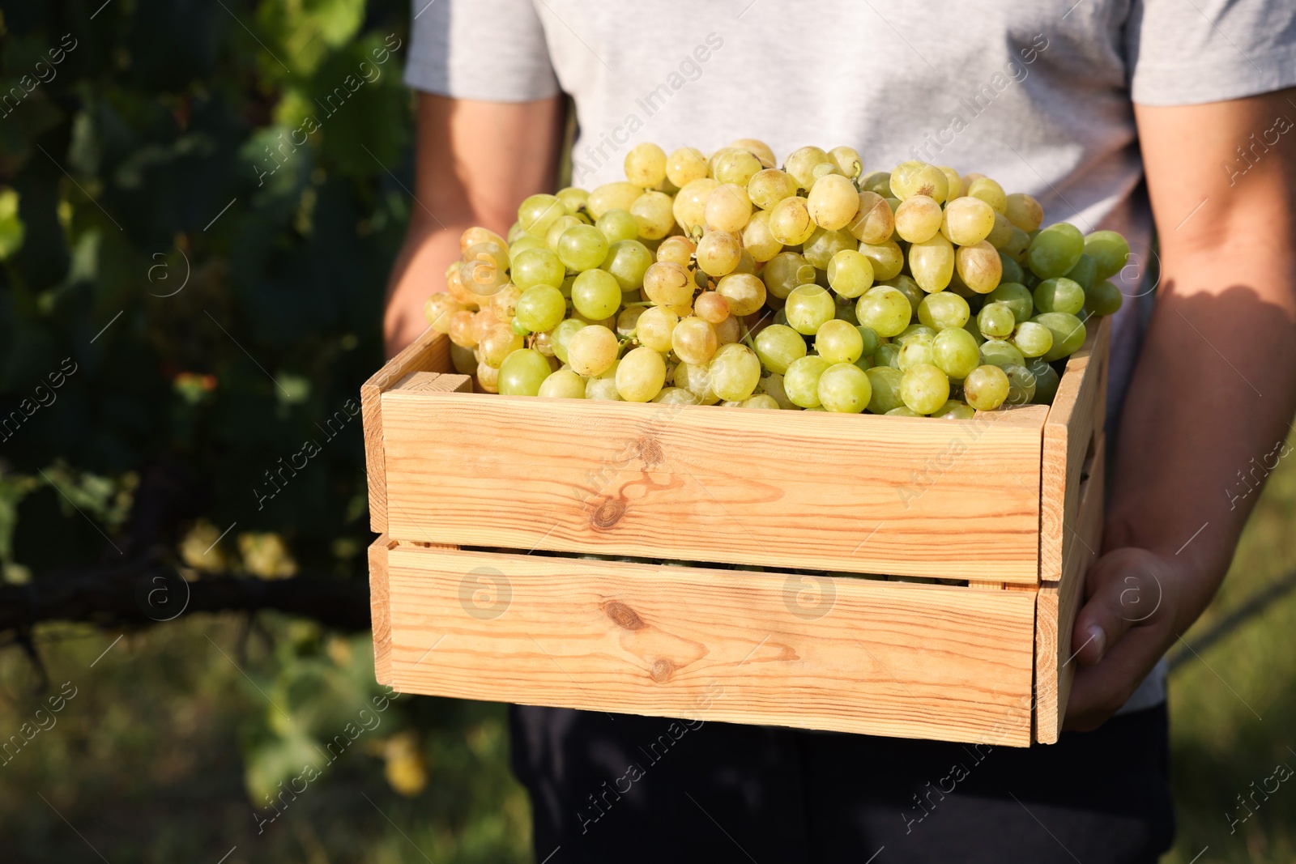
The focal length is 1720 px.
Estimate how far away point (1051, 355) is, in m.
0.944
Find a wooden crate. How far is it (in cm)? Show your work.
Location: (735, 517)
Opposite edges: (373, 522), (1082, 574)
Span in pixels = √((1082 - 373)² + (574 - 522)²) = 711 px
Physical span ≈ 37.4 cm
Depth = focal length × physical span / span in pixels = 1720 × 37.4 / 711 = 90.5 cm
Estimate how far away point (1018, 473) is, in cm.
85.5
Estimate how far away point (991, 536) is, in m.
0.874
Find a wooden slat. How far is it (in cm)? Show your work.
Location: (718, 483)
Opposite edges: (386, 462), (1034, 504)
Span in pixels = √((1034 - 386)² + (504 - 462)²) = 649 px
Physical span ≈ 33.6 cm
Depth = focal length × physical span / span in pixels = 1720 × 33.6 / 649 = 89.0 cm
